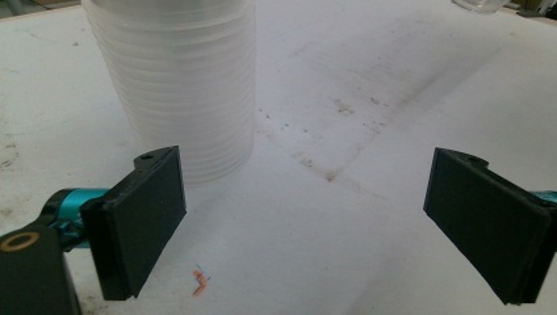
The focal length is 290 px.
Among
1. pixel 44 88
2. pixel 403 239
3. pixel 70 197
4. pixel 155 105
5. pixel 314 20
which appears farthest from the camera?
pixel 314 20

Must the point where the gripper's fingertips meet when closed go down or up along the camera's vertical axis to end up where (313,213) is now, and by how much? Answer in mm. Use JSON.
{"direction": "down", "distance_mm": 23}

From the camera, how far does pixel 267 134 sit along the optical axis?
199 millimetres

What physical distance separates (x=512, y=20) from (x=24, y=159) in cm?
59.9

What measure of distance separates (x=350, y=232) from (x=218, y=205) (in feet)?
0.236

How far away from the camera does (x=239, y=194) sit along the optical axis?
0.531ft

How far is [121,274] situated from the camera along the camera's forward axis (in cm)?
6.5

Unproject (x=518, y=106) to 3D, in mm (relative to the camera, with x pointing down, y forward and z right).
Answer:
(-45, 253, 214)

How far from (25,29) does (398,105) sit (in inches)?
14.37

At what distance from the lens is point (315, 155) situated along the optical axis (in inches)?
7.44

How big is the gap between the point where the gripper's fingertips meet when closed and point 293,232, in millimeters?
46

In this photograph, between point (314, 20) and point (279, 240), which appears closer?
point (279, 240)

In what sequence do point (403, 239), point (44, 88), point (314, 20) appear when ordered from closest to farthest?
point (403, 239) < point (44, 88) < point (314, 20)

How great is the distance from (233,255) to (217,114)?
6.8cm

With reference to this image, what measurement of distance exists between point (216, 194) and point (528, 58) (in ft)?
1.289

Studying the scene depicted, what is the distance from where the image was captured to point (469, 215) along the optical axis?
8.1 centimetres

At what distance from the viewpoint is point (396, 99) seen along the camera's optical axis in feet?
0.801

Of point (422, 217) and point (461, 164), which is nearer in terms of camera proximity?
point (461, 164)

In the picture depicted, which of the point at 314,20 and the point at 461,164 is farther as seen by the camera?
the point at 314,20

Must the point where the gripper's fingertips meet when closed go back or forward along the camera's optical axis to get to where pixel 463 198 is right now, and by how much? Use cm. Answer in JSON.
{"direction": "back", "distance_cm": 3.0}

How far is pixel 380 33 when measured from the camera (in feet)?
1.131

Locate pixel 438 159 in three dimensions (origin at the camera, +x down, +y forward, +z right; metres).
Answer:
(0.001, 0.096, 0.054)

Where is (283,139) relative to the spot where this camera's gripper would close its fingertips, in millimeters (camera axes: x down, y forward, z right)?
(-20, 83, -7)

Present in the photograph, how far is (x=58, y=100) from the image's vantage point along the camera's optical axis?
209mm

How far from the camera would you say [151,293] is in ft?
0.400

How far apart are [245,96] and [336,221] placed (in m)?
0.082

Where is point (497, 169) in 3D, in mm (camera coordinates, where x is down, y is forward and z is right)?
(8, 192, 148)
